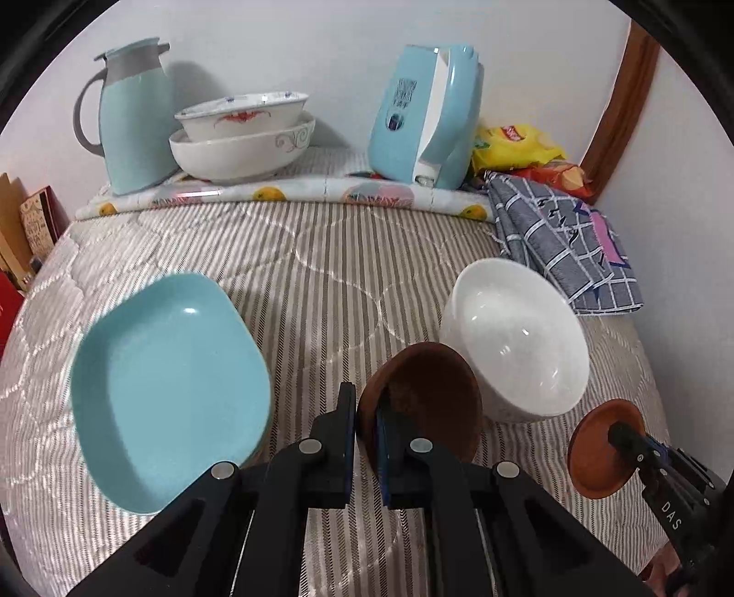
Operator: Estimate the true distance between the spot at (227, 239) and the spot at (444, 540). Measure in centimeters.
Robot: roughly 28.6 centimeters
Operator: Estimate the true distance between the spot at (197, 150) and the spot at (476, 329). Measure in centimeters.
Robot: roughly 32.1 centimeters
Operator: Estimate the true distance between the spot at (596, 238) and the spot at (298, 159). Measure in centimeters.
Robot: roughly 45.4 centimeters
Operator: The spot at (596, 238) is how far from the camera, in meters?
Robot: roughly 0.288 meters
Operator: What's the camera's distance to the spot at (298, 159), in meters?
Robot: roughly 0.365 meters
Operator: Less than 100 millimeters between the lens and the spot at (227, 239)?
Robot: no
